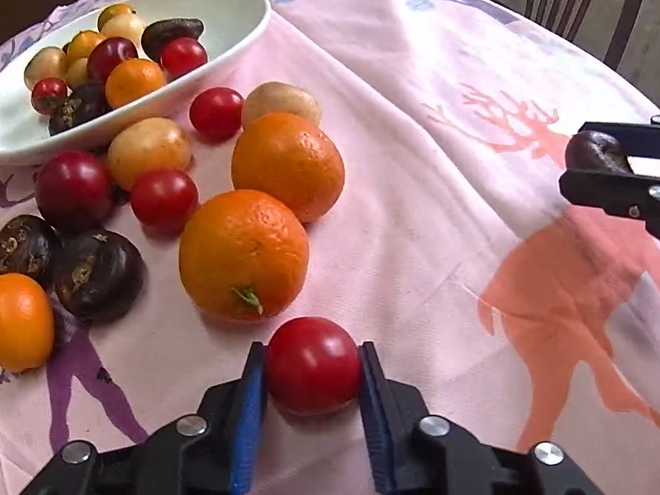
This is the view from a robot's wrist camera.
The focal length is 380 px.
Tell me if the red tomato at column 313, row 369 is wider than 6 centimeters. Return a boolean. False
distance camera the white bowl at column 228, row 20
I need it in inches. 10.6 inches
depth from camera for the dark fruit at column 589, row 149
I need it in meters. 0.138 meters
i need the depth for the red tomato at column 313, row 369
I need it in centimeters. 10.5 centimeters
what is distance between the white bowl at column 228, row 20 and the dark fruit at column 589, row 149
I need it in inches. 11.0 inches
